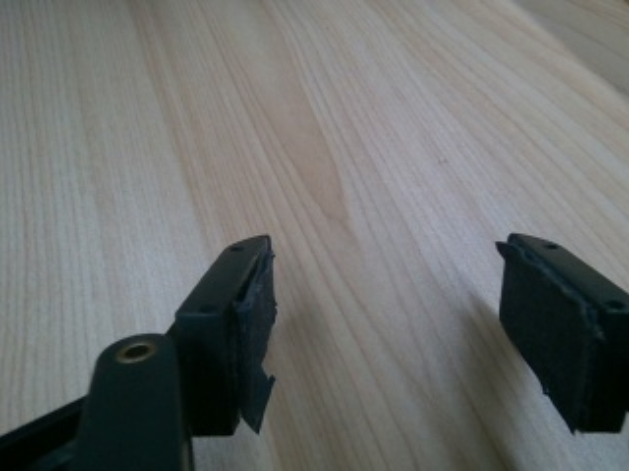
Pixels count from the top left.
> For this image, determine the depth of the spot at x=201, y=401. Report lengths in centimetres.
It's about 6.6 centimetres away.
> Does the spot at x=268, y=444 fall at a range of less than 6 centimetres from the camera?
no
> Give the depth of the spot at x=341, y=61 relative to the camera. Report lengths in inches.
About 6.3 inches.
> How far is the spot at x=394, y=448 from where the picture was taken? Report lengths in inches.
Depth: 3.6 inches.
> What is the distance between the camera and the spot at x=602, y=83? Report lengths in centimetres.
Its depth is about 14.4 centimetres.
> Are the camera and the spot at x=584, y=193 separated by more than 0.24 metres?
no
